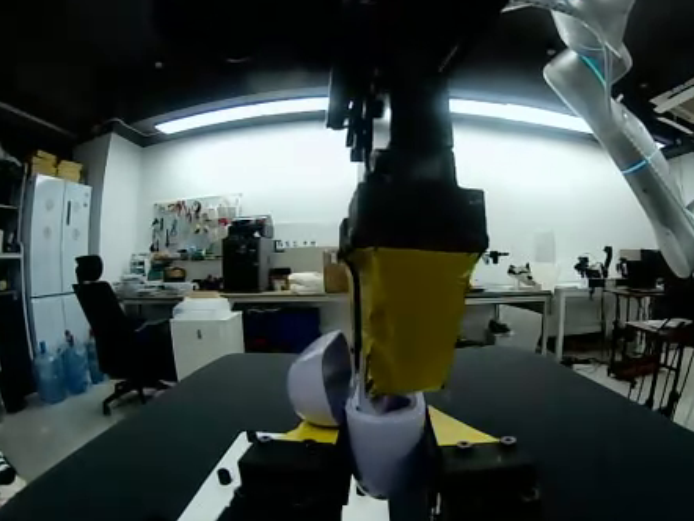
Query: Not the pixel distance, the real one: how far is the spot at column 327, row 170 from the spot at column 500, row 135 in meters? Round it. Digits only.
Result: 1.9
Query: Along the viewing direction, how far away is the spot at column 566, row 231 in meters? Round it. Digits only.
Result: 3.0
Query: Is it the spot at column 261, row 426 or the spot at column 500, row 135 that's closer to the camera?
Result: spot at column 261, row 426
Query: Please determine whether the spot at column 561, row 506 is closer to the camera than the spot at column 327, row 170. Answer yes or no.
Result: Yes
